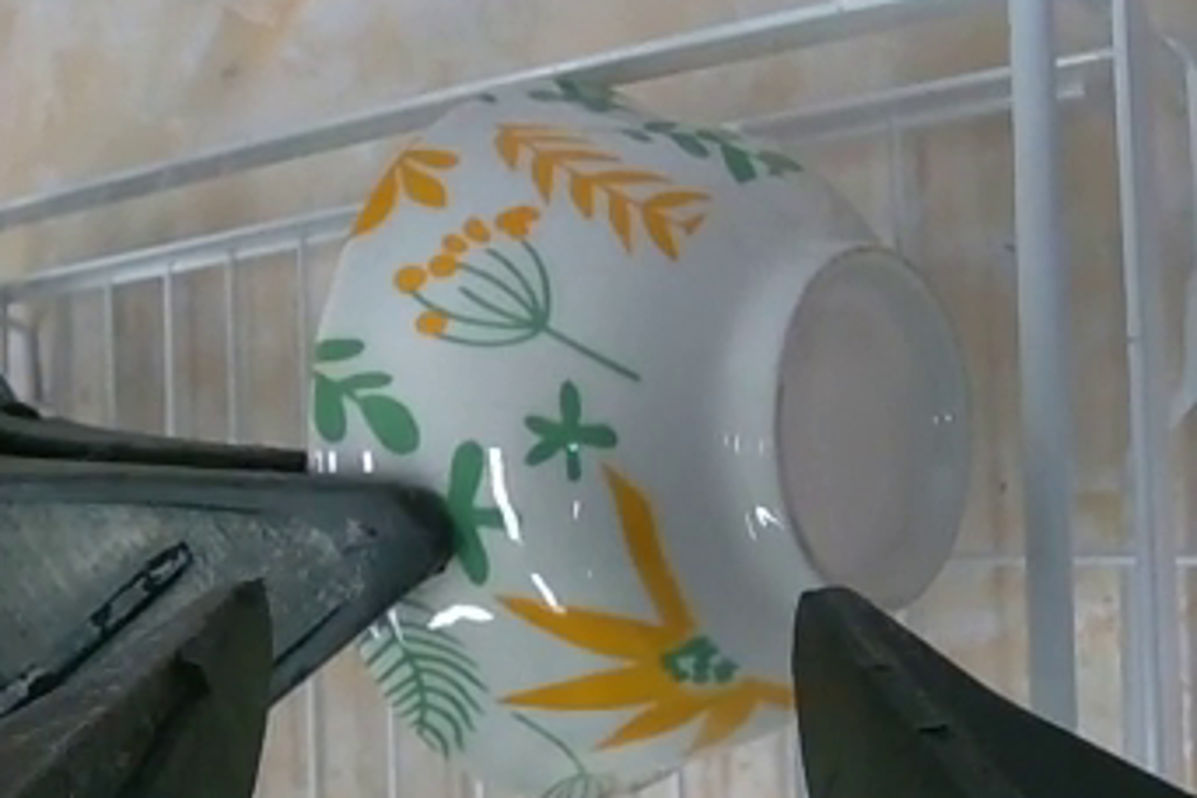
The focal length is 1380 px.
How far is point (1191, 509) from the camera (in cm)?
27.3
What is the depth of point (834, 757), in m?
0.129
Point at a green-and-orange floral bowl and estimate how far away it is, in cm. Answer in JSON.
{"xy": [610, 330], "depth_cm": 18.0}
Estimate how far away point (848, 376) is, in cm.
19.0
